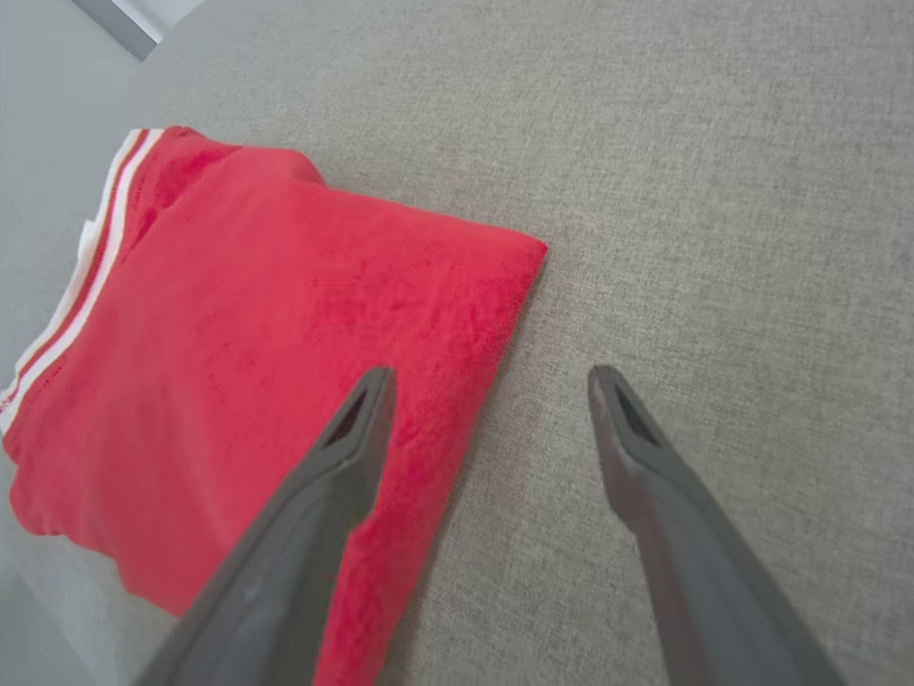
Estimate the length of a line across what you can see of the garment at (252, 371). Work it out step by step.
Actual span ≈ 14.1 cm
Edge pixels: (159, 607), (326, 187)
Span in pixels = √((326 − 159)² + (607 − 187)²) = 452 px
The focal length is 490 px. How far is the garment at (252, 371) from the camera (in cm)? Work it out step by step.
Distance from the camera = focal length × actual span ÷ span in pixels = 490 × 14.1 ÷ 452 = 15.3 cm
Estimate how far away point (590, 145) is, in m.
0.170
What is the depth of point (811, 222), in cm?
13.1
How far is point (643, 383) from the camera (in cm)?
13.2
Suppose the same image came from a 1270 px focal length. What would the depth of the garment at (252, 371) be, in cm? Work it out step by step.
Distance from the camera = focal length × actual span ÷ span in pixels = 1270 × 14.1 ÷ 452 = 39.6 cm
